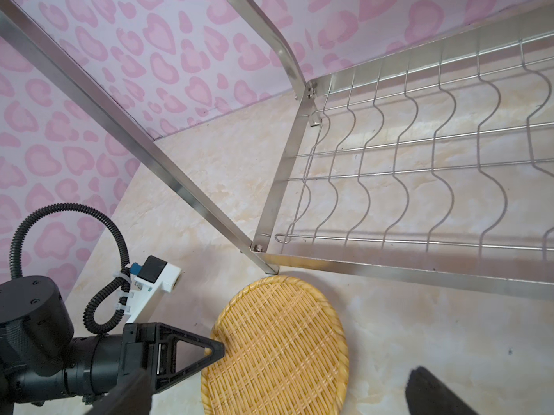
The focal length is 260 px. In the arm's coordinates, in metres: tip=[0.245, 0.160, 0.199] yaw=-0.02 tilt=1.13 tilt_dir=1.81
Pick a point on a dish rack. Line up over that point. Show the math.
Dish rack: pixel (469, 172)
Going straight down, the gripper lands at: (381, 411)
Error right in the picture ≈ 0.142 m
Error up in the picture ≈ 0.211 m
Picture right, in the arm's axes = (cos(yaw), sin(yaw)) = (cos(-0.02), sin(-0.02)) = (1.000, -0.020)
Picture up, in the arm's axes = (-sin(yaw), cos(yaw)) = (0.020, 1.000)
Move = error right · picture right + error up · picture up = 0.142 · (1.000, -0.020) + 0.211 · (0.020, 1.000) = (0.146, 0.208) m
Goal = tip + move = (0.245, 0.160) + (0.146, 0.208) = (0.391, 0.368) m
Distance to move = √(0.146² + 0.208²) = 0.254 m
Lined up before moving (within 0.02 m)? 0.254 ≥ 0.02, so no
